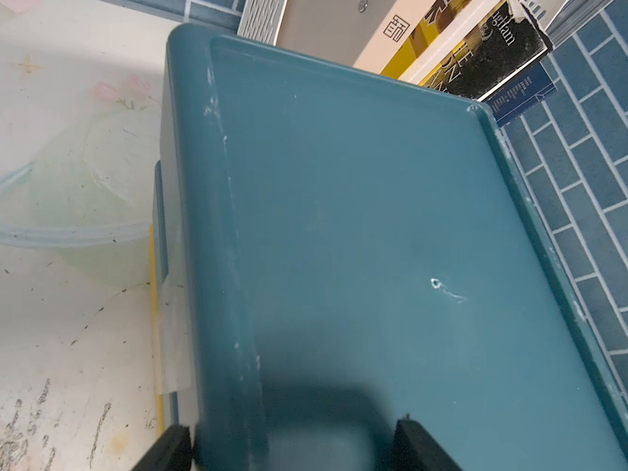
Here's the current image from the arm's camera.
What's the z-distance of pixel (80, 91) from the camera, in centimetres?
32.9
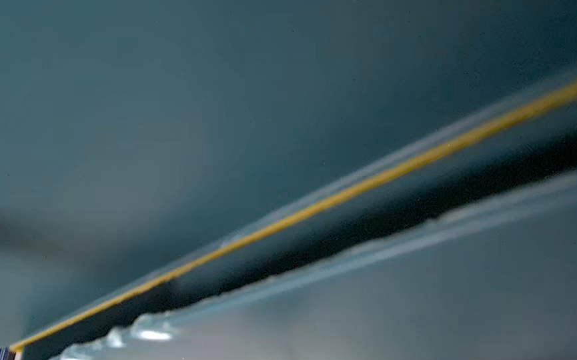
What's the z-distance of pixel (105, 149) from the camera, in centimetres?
4.4
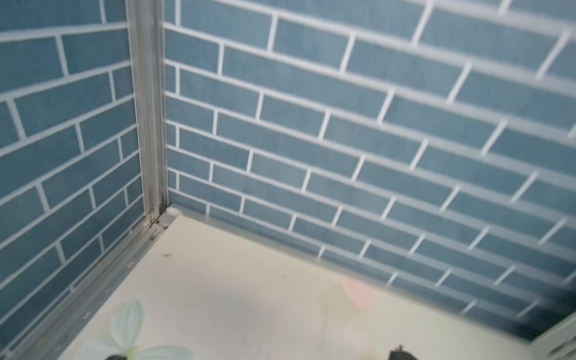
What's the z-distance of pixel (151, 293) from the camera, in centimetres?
33.0
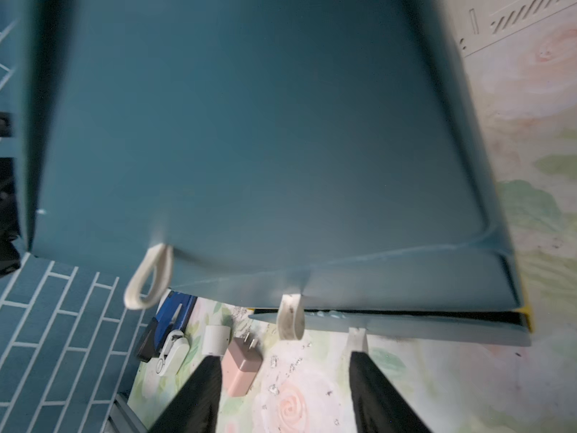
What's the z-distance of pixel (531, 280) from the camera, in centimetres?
16.2
